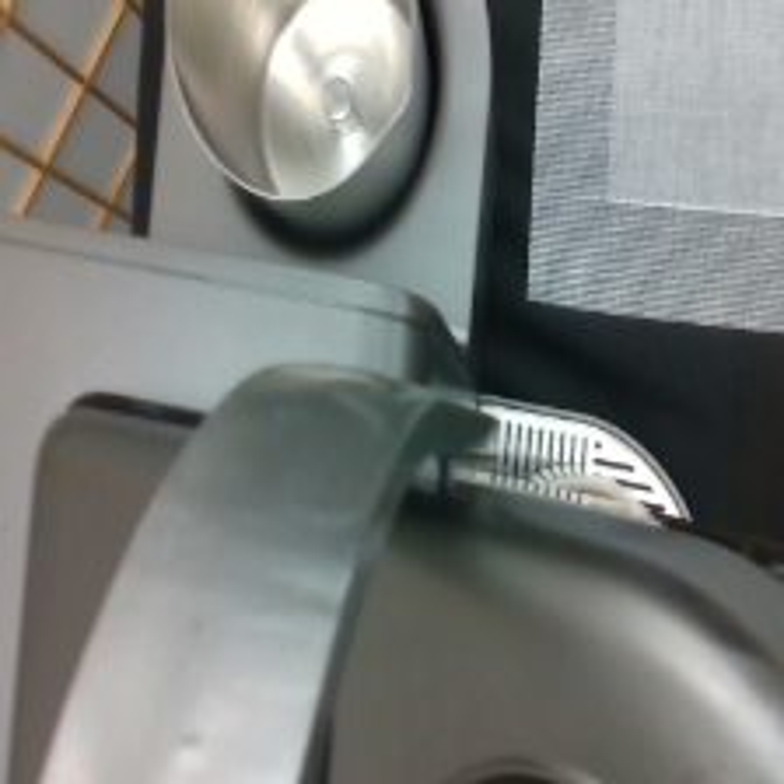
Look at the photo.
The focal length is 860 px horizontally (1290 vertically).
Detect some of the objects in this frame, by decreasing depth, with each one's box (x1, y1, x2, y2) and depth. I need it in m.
gray woven placemat: [528, 0, 784, 332]; 0.474 m
stainless steel cup: [168, 0, 430, 231]; 0.403 m
gray metal appliance: [150, 0, 490, 332]; 0.352 m

